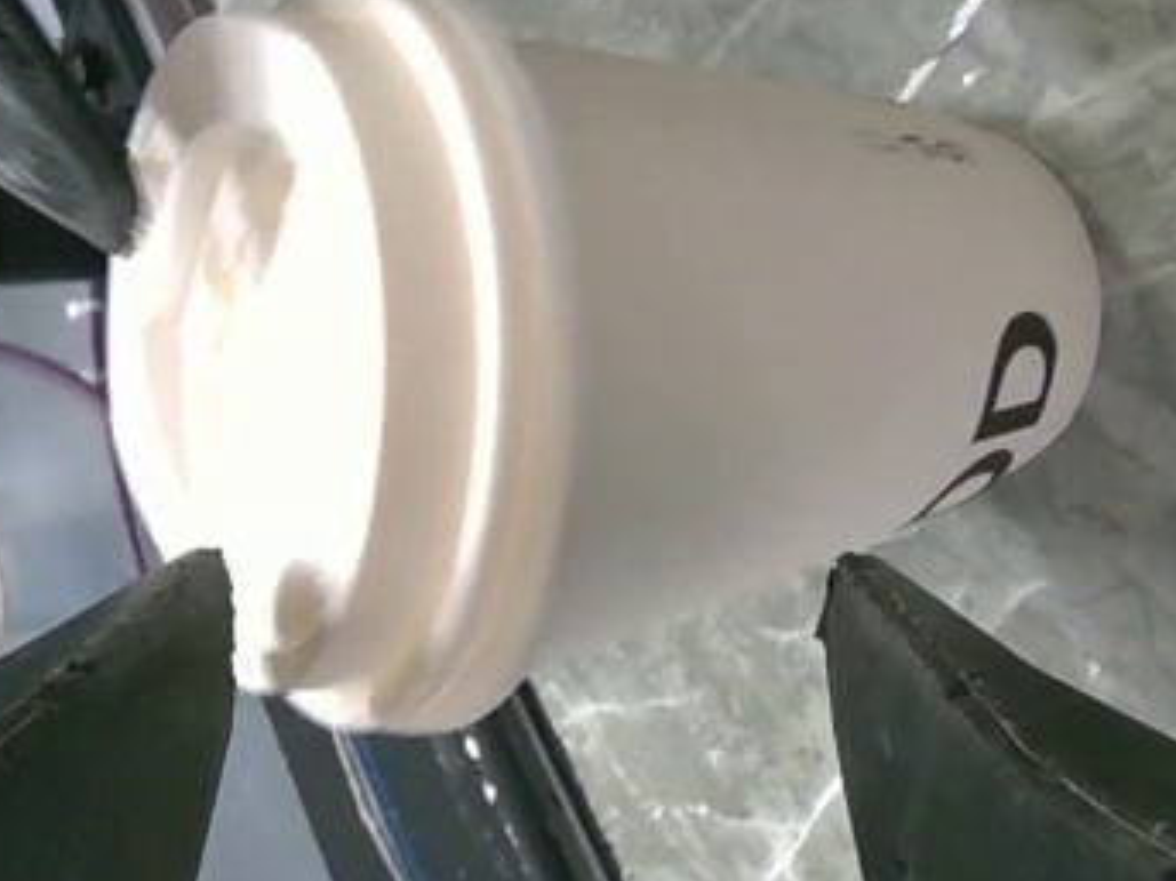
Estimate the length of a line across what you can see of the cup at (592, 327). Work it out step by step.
Physical span ≈ 7.6 cm
Edge pixels: (494, 708), (661, 65)
Span in the image = sqrt((661 - 494)^2 + (708 - 65)^2) = 664 px
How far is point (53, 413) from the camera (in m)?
0.68
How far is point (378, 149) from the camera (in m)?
0.13
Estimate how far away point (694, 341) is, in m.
0.14
